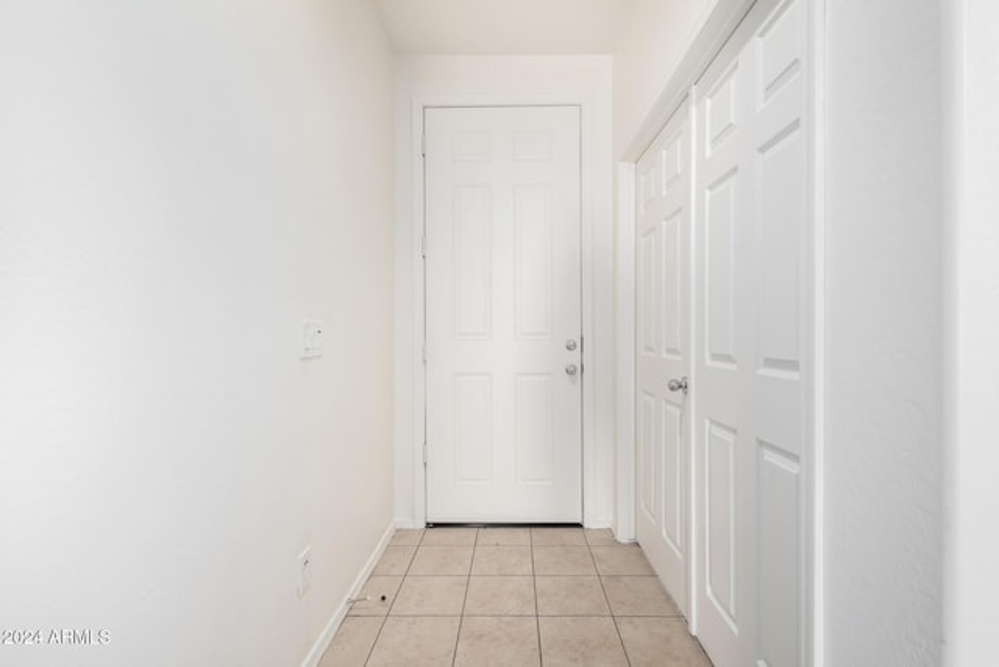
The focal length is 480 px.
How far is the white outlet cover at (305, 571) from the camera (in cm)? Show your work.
Edges: (306, 547), (305, 593)
Actual size ≈ 13.8 cm
Size in pixels = √((306 − 305)² + (593 − 547)²) = 46 px
Depth = focal length × actual size / size in pixels = 480 × 13.8 / 46 = 144.0 cm
